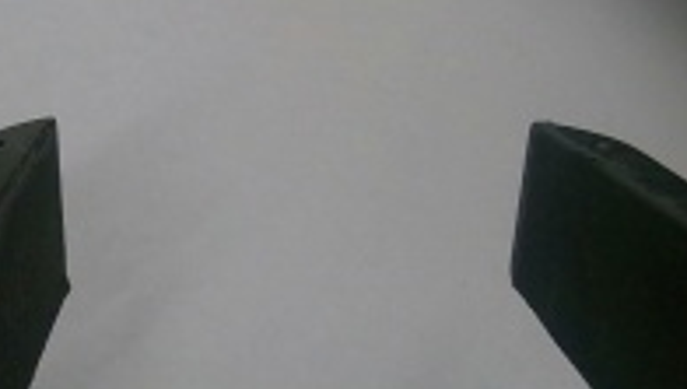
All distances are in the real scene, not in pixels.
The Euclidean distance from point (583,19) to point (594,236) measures 24cm.
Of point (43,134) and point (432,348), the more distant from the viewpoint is point (432,348).
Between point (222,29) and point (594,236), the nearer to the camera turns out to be point (594,236).
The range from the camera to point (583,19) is 32cm.
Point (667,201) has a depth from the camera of 9cm.
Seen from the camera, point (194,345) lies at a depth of 17cm.
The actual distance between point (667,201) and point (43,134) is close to 7cm.
